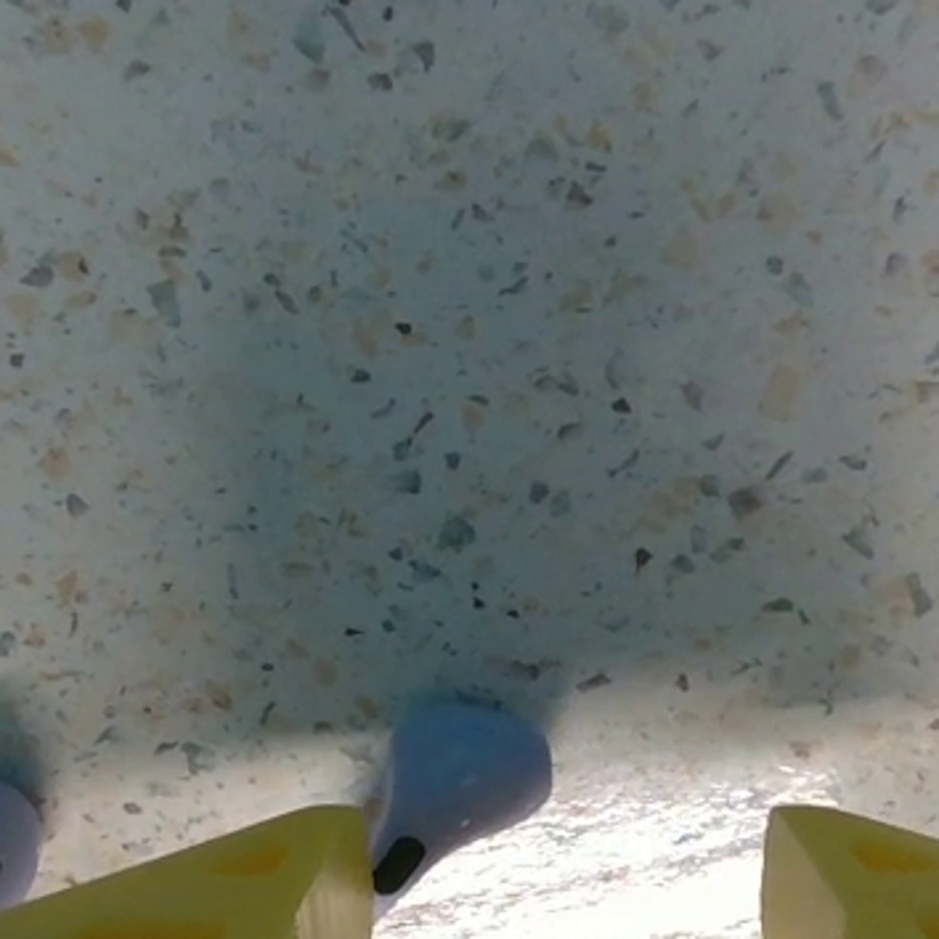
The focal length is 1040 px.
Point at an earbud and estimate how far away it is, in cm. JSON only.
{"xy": [473, 767], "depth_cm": 10.3}
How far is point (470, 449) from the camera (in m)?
0.10
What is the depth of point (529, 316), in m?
0.10
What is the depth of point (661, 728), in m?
0.11
